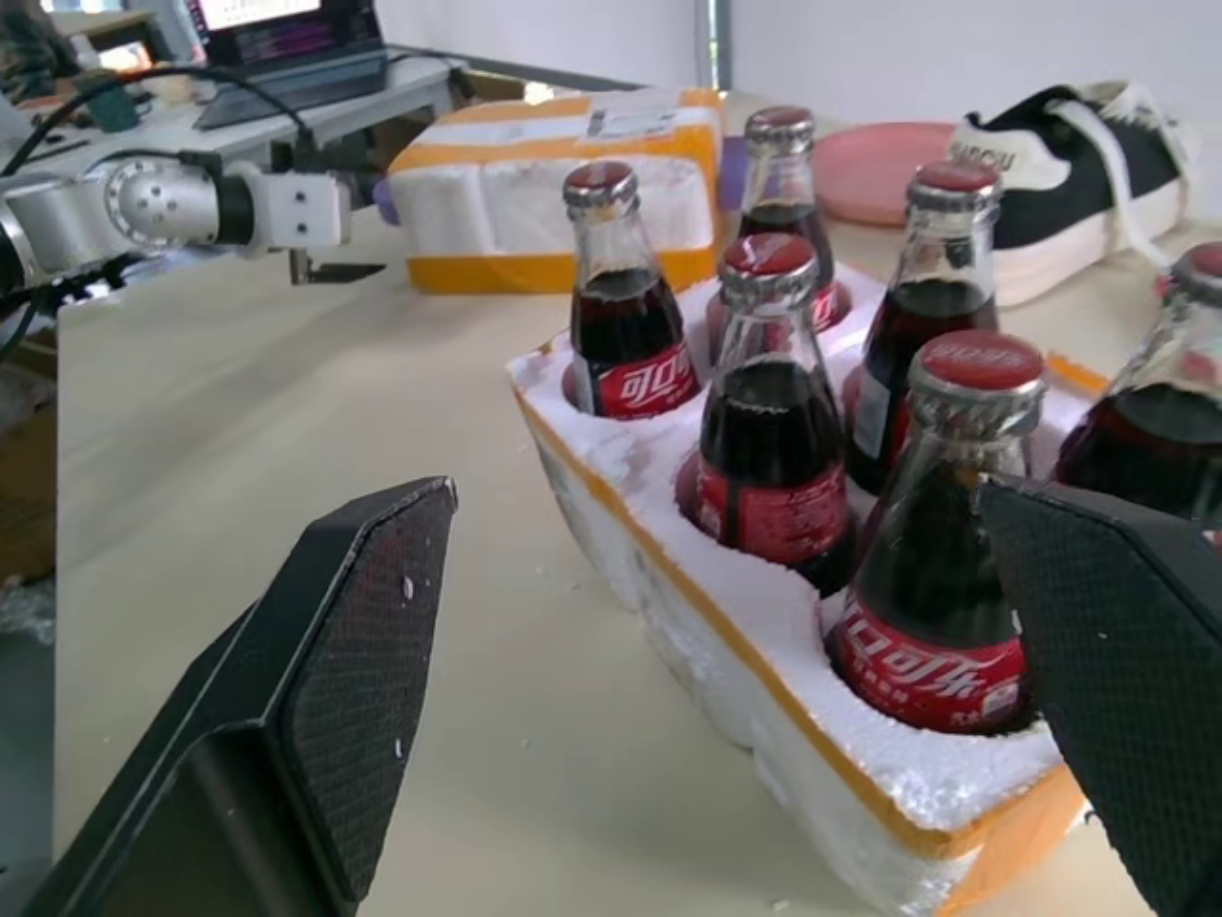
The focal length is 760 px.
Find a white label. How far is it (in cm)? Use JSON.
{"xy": [875, 400], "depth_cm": 27.9}
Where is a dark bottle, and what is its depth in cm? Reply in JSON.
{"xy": [770, 497], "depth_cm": 24.6}
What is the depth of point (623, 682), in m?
0.318
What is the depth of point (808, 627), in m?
0.215
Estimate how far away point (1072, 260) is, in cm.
49.3
